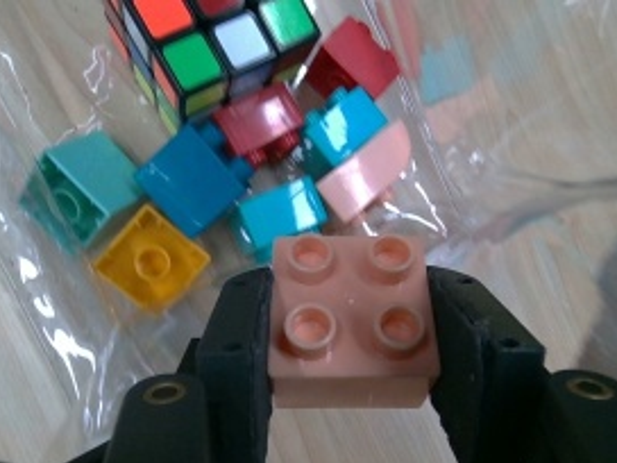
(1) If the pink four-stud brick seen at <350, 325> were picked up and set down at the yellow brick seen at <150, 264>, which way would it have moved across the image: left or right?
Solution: left
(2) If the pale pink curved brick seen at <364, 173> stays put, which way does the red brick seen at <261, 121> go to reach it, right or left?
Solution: right
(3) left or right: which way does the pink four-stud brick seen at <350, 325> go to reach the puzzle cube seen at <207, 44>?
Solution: left
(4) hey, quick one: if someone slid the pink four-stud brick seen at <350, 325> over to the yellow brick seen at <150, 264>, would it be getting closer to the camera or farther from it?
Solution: farther
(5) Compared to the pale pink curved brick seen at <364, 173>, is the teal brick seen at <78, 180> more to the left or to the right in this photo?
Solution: left
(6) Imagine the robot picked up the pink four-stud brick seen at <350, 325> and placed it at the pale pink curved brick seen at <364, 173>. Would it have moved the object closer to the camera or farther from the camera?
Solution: farther
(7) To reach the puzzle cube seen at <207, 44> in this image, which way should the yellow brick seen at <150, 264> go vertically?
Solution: up
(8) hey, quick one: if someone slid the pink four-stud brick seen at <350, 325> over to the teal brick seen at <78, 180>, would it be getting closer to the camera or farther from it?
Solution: farther
